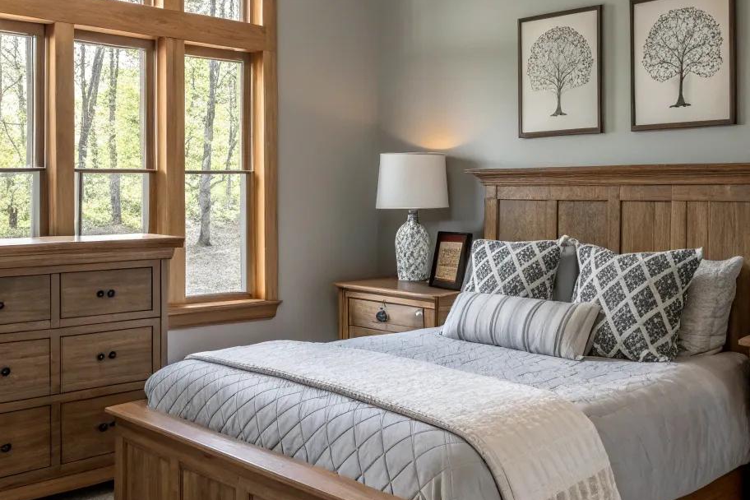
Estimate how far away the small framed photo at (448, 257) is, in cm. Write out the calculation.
Endpoints: (455, 232), (445, 289)
Real span: about 30.8 cm
Span in the image = sqrt((455 - 445)^2 + (289 - 232)^2) = 58 px
Focal length: about 850 px
Distance from the camera = focal length * real span / span in the image = 850 * 30.8 / 58 = 451.4 cm
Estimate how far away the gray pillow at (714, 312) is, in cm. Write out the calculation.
Endpoints: (718, 260), (697, 355)
Real span: about 36.8 cm
Span in the image = sqrt((718 - 697)^2 + (355 - 260)^2) = 97 px
Distance from the camera = focal length * real span / span in the image = 850 * 36.8 / 97 = 322.5 cm
